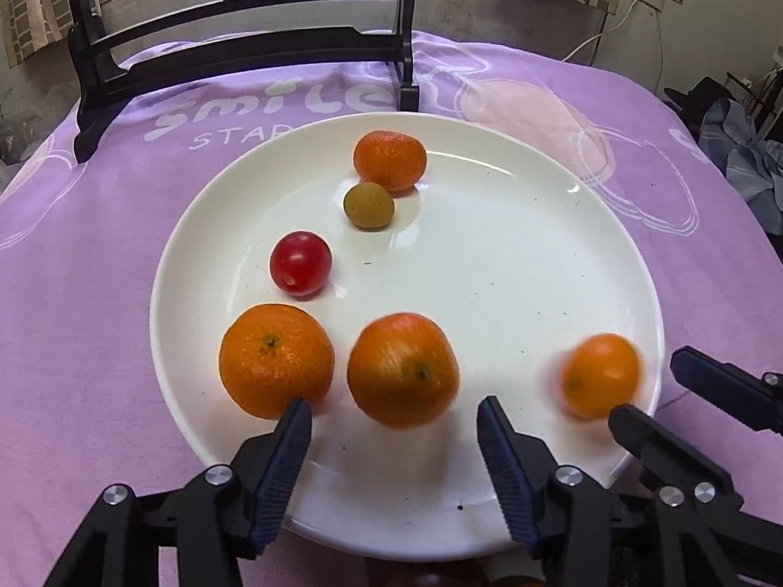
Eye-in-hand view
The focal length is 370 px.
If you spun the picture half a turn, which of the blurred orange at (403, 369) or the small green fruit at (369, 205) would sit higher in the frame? the blurred orange
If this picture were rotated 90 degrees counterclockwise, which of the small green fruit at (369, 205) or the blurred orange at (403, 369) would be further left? the small green fruit
